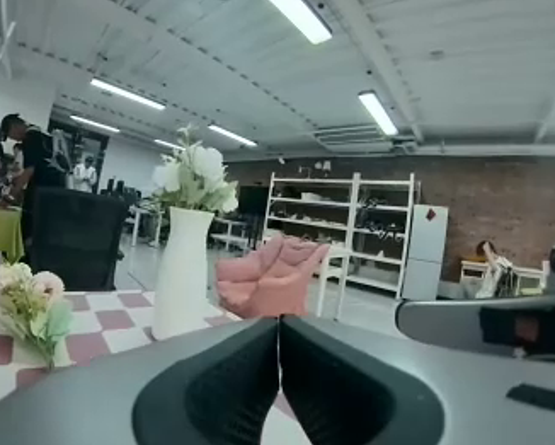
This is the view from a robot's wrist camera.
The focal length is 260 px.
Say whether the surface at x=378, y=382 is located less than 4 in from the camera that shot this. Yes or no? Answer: yes
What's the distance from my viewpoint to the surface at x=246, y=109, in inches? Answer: Roughly 174.0 in.
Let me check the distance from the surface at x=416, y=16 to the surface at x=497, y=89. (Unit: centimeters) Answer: I get 166.0 cm.
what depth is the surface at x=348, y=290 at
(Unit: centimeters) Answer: Roughly 414.8 cm from the viewpoint.
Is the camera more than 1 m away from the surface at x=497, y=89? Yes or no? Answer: yes
